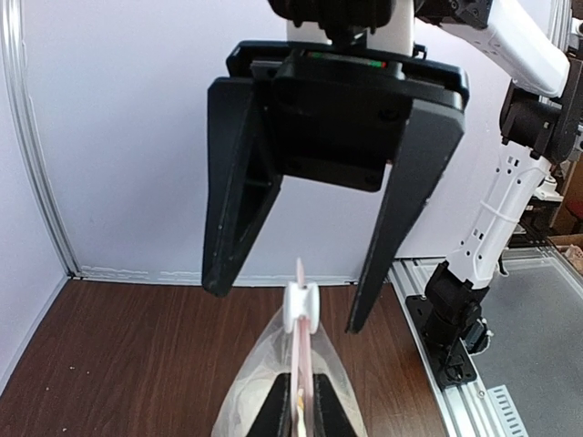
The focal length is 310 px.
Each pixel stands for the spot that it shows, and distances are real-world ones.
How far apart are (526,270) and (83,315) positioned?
986 mm

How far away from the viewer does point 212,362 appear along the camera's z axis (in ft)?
1.390

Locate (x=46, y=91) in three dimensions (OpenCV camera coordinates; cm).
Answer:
(-46.9, -25.2, 39.4)

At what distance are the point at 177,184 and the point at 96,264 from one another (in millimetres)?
308

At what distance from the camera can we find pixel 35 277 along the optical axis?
465 mm

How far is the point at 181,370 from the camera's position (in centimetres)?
40.5

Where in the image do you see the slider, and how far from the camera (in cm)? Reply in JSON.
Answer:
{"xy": [301, 303], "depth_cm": 9.4}

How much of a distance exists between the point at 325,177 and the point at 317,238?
44.9 centimetres

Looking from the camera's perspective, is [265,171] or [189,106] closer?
[265,171]

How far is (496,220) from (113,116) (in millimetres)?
607

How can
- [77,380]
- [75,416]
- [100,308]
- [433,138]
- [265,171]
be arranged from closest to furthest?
[433,138]
[265,171]
[75,416]
[77,380]
[100,308]

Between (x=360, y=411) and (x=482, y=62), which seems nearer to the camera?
(x=360, y=411)

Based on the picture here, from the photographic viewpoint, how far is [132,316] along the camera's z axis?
1.592 ft

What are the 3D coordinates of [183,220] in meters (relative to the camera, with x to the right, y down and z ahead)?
(-0.221, -0.013, 0.558)

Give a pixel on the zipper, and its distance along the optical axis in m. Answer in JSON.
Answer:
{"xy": [301, 364], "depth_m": 0.092}

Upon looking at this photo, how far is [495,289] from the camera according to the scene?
22.14 inches

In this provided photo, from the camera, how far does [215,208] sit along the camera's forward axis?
102 millimetres

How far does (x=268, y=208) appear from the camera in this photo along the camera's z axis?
14.4 centimetres

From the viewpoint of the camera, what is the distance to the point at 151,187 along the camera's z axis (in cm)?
51.7
